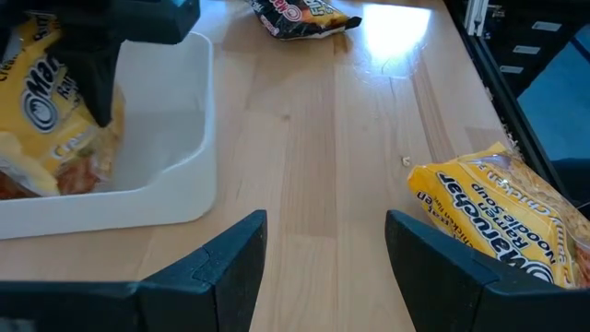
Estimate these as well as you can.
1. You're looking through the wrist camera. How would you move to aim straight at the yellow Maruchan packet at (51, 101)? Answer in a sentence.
Lining the jaws up with the yellow Maruchan packet at (51, 101) requires a translation of 162 millimetres left and 32 millimetres up.
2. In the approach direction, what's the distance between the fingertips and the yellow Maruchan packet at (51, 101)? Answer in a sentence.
The forward offset of the yellow Maruchan packet at (51, 101) from the gripper's fingertips along the tool axis is 87 millimetres.
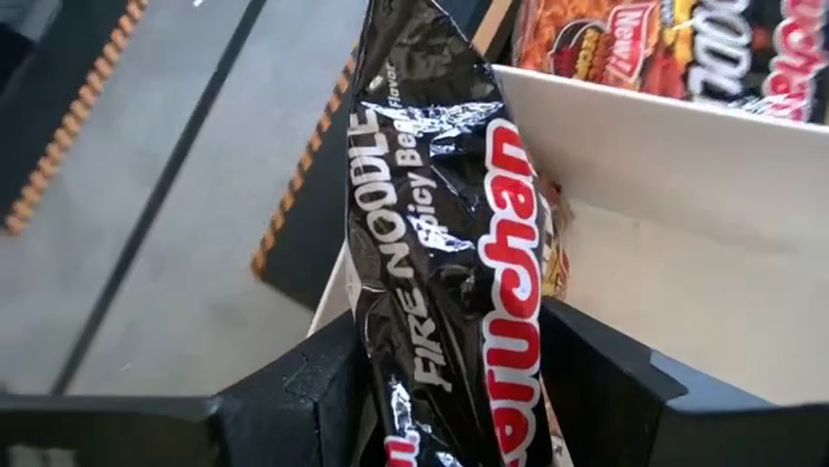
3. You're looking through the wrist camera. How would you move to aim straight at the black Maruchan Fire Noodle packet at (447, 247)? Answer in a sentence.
Lining the jaws up with the black Maruchan Fire Noodle packet at (447, 247) requires a translation of 5 millimetres left and 28 millimetres up.
